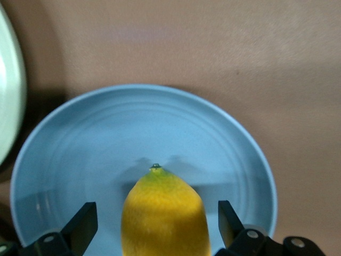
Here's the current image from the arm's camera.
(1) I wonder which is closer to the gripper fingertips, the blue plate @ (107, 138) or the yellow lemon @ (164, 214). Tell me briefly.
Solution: Go with the yellow lemon.
